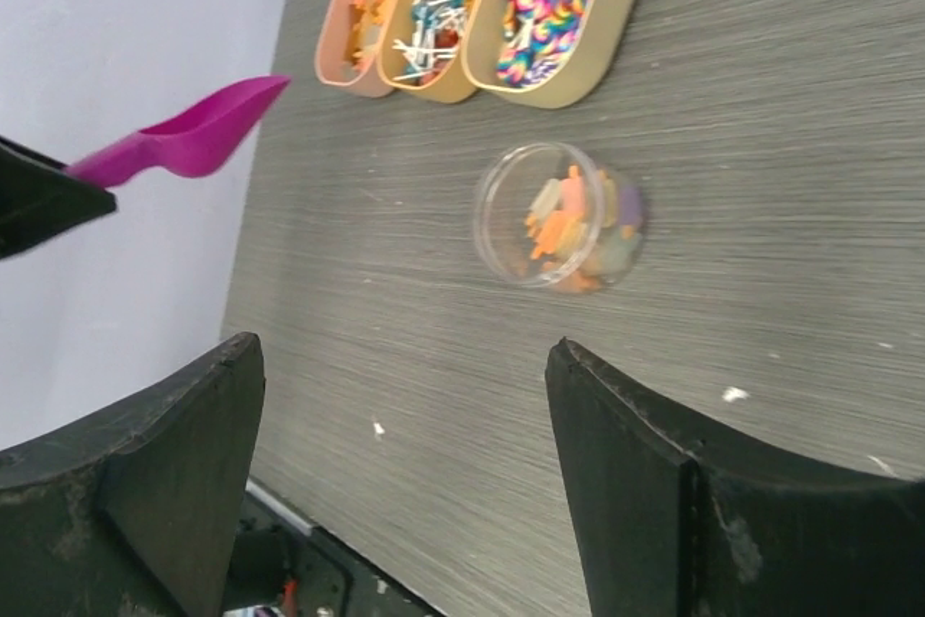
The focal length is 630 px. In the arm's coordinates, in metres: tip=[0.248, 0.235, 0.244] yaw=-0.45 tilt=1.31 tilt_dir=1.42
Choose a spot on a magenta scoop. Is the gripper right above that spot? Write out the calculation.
Magenta scoop: at (188, 144)
Spot straight below the gripper: (760, 413)
Error right in the picture ~ -0.269 m
Error up in the picture ~ 0.186 m
Picture right, in the arm's axes = (cos(yaw), sin(yaw)) = (cos(-0.45), sin(-0.45)) = (0.900, -0.435)
Picture up, in the arm's axes = (-sin(yaw), cos(yaw)) = (0.435, 0.900)
Move = error right * picture right + error up * picture up = -0.269 * (0.900, -0.435) + 0.186 * (0.435, 0.900) = (-0.161, 0.284) m
Goal = tip + move = (0.248, 0.235) + (-0.161, 0.284) = (0.087, 0.519) m
Distance to move = sqrt((-0.161)**2 + 0.284**2) = 0.326 m
Lined up (within 0.02 m)? 0.326 >= 0.02, so no
